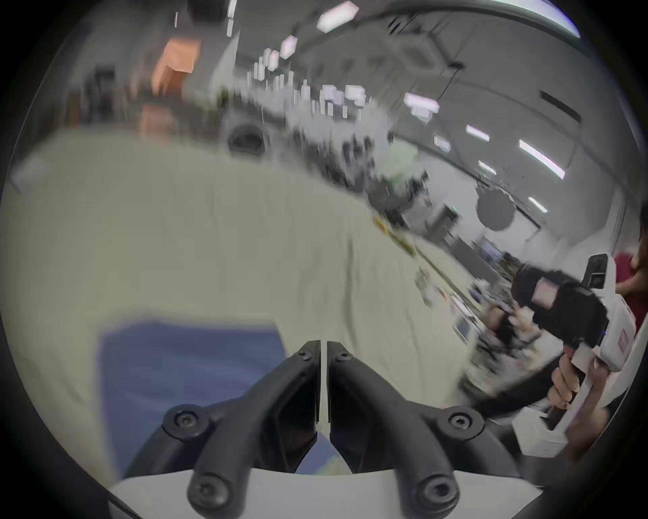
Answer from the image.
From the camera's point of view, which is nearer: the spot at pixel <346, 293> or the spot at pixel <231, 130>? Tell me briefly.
That would be the spot at pixel <346, 293>.
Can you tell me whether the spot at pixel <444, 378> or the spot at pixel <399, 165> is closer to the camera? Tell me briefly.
The spot at pixel <444, 378> is the nearer one.
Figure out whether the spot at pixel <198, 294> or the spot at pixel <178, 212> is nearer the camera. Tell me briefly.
The spot at pixel <198, 294>.
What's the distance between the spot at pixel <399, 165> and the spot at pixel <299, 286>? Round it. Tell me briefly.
229 in
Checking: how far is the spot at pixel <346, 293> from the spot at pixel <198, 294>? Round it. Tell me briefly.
approx 11 in
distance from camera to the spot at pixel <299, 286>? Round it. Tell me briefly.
It's 13 in away.
